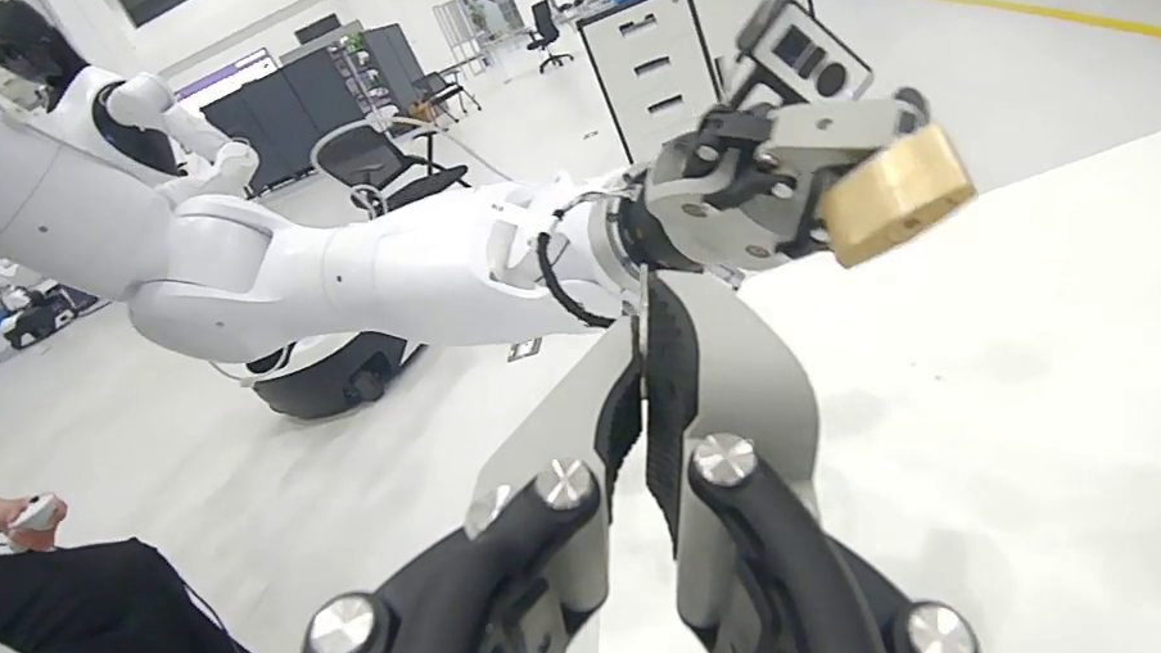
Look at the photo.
object width the brass padlock (centimeters) ... 2.8
viewer distance to the brass padlock (centimeters) ... 18.9
